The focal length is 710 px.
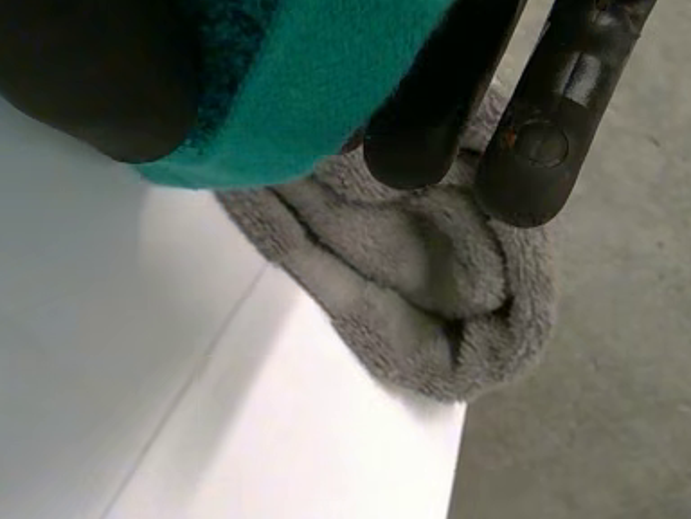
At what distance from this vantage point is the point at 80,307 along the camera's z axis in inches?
8.59

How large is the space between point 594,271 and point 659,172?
0.13 m

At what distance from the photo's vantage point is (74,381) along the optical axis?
20.6 cm

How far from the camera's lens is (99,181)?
24.6 centimetres

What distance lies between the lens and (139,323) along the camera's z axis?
232 mm

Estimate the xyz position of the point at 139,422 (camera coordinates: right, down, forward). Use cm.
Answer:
(-6.3, 4.9, 21.7)

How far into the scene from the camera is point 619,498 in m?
0.94

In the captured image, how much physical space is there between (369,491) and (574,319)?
0.58 metres

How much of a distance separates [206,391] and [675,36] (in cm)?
55.6

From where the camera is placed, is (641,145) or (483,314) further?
(641,145)

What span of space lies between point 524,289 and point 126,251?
0.491 feet

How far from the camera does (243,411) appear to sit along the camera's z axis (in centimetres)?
24.9

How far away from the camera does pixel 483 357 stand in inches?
11.71

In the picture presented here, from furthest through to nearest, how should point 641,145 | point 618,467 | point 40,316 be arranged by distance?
point 618,467 → point 641,145 → point 40,316

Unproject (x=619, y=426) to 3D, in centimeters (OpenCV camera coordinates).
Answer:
(32.6, 19.7, 87.7)

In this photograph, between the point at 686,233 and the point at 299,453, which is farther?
the point at 686,233

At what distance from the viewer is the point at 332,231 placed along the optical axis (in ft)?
0.94

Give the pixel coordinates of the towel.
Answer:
[278, 13]
